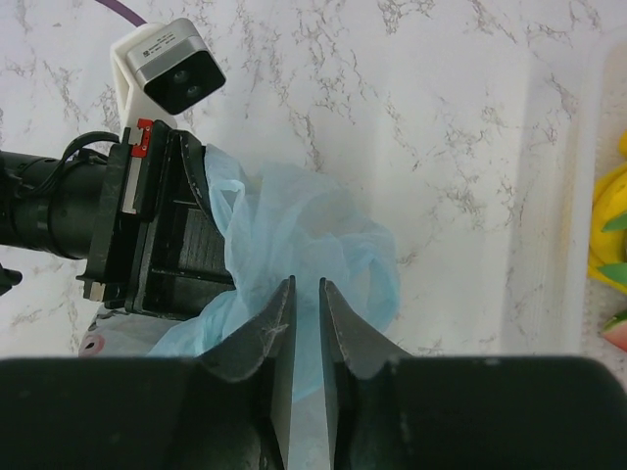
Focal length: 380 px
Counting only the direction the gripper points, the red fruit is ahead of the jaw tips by 2.9 in.
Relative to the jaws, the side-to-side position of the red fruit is 10.9 in to the right.
